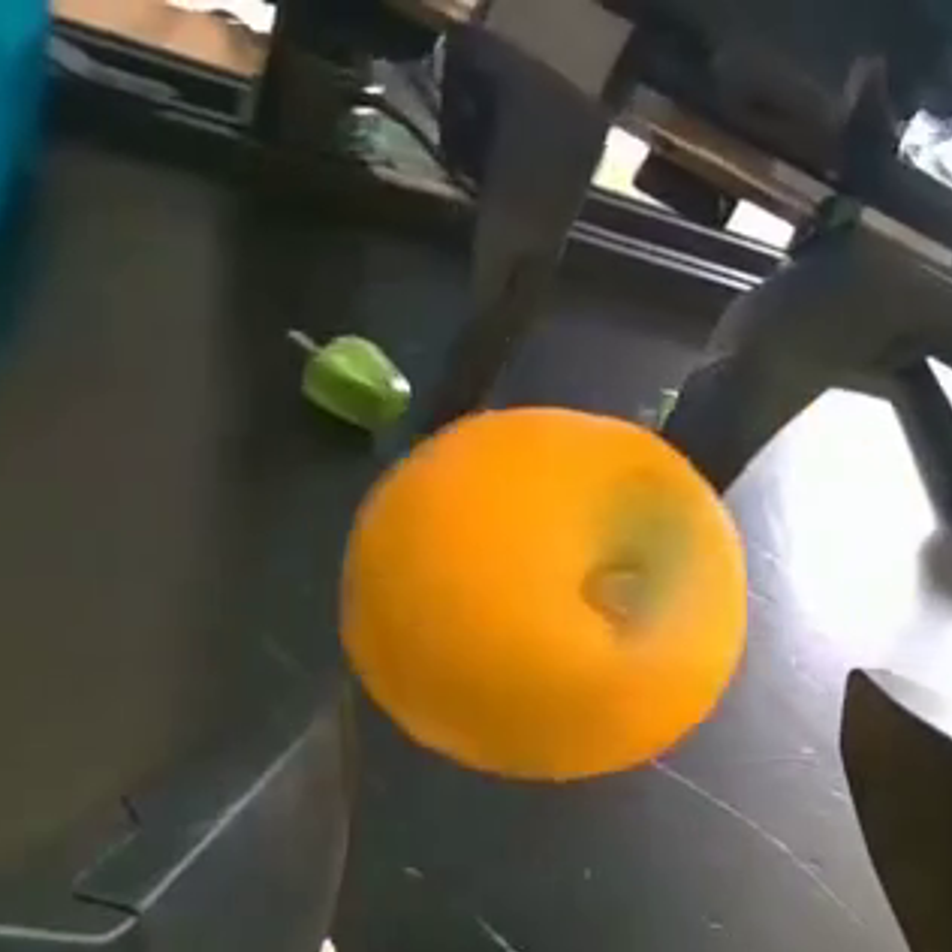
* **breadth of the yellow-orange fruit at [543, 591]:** 6.4 cm
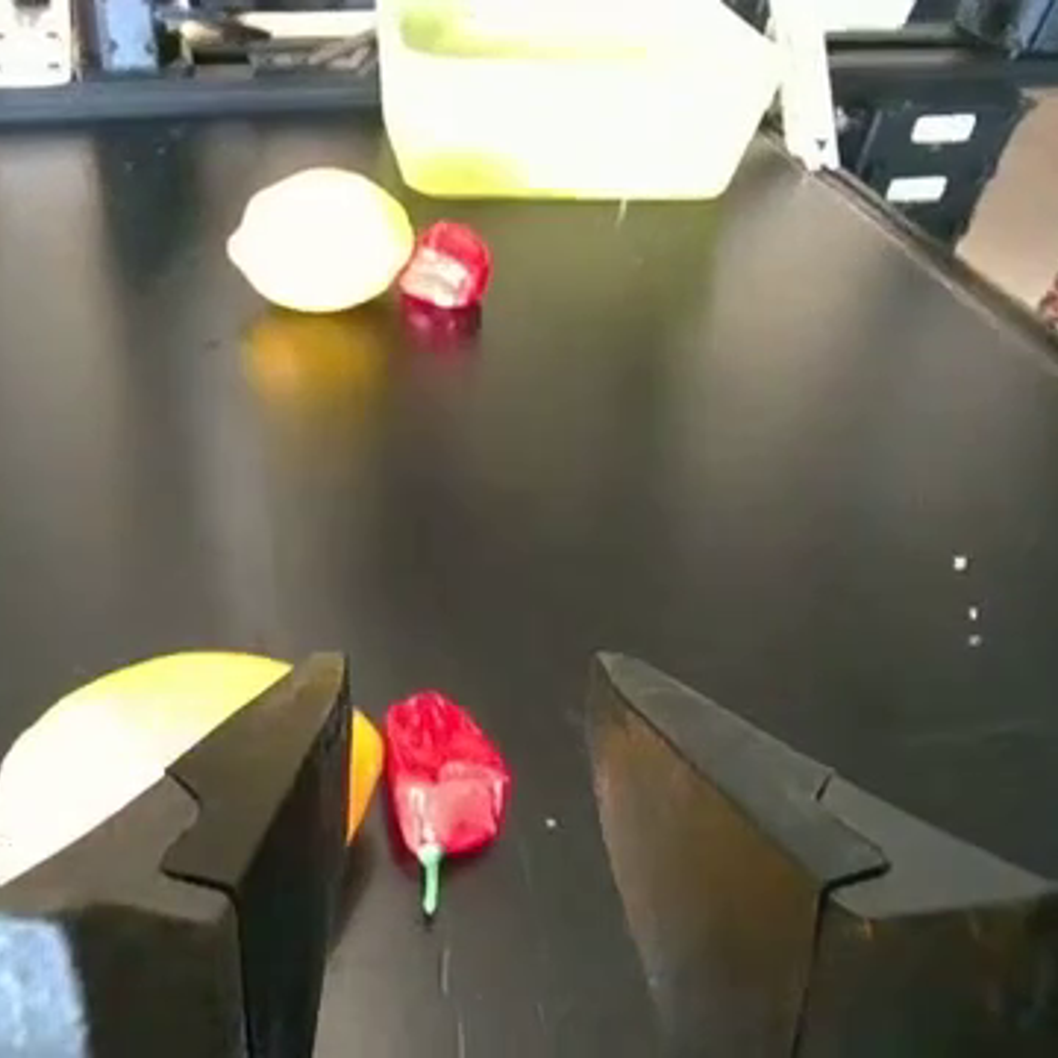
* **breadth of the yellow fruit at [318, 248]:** 6.3 cm
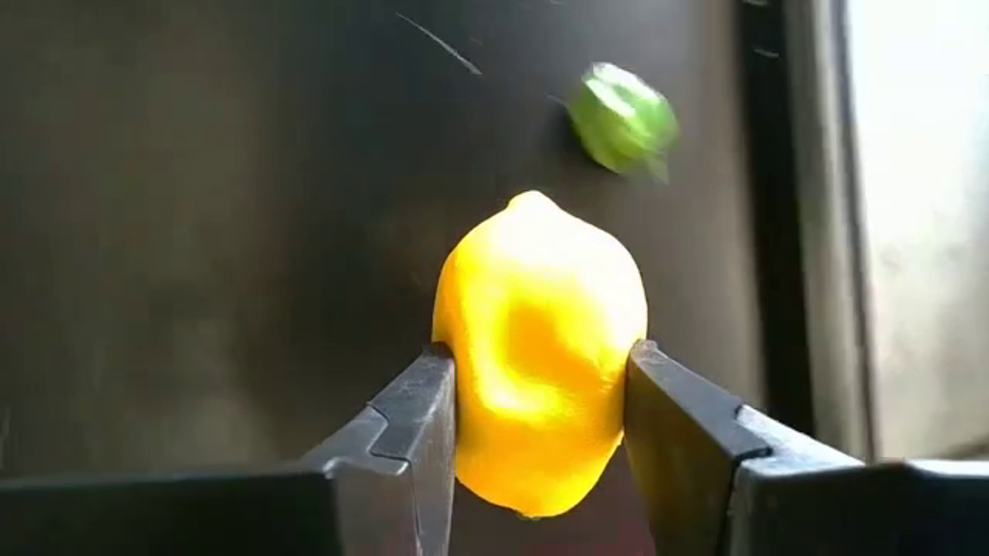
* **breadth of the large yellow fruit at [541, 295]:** 3.9 cm
